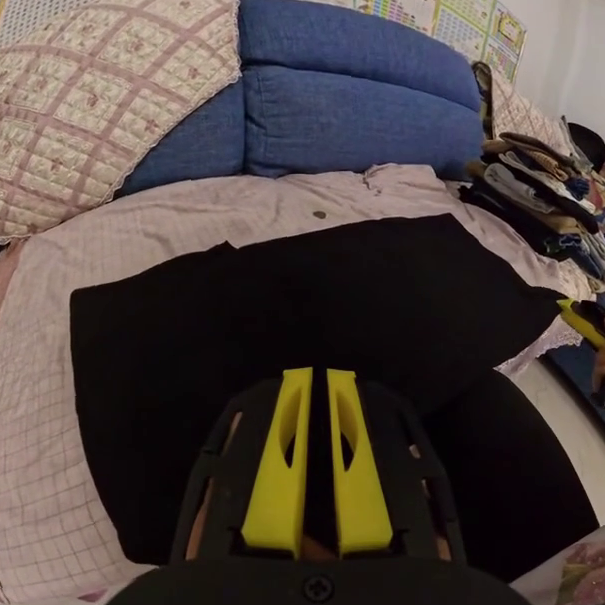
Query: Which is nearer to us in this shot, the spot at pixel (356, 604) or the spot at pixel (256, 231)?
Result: the spot at pixel (356, 604)
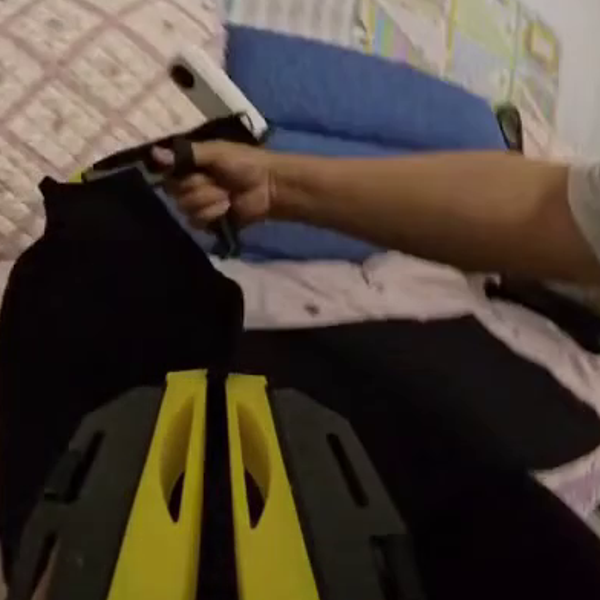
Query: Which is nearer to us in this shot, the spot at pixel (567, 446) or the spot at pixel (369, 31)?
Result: the spot at pixel (567, 446)
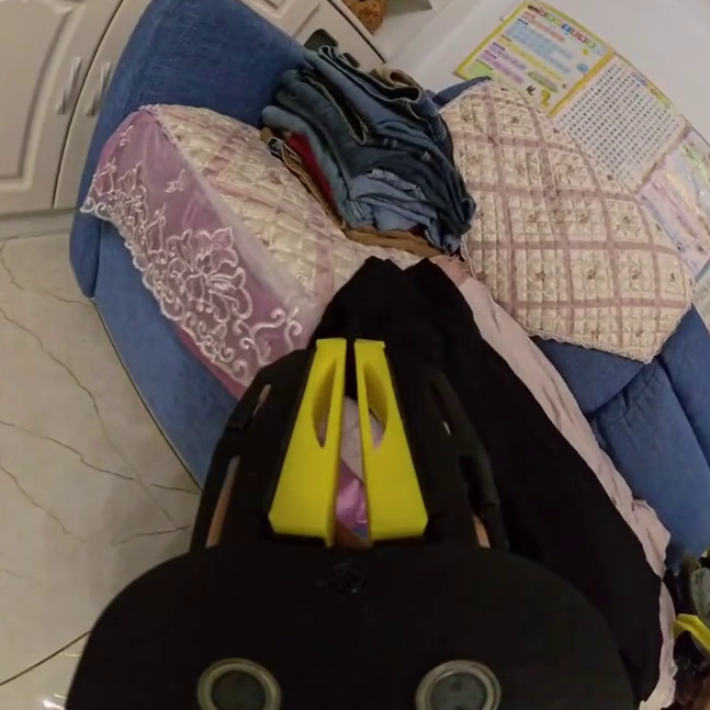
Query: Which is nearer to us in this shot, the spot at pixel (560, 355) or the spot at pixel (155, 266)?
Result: the spot at pixel (155, 266)
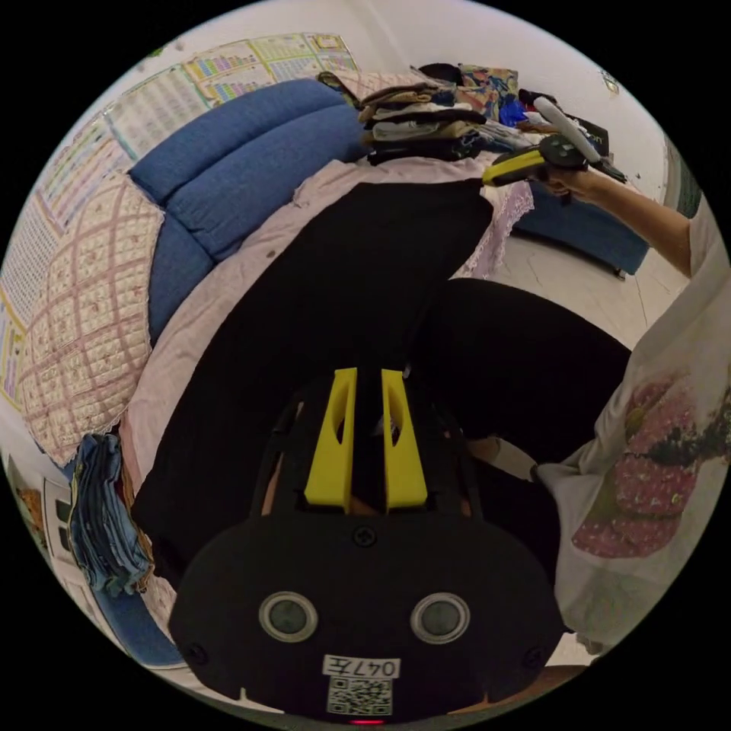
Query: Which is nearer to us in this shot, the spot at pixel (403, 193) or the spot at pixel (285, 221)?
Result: the spot at pixel (403, 193)
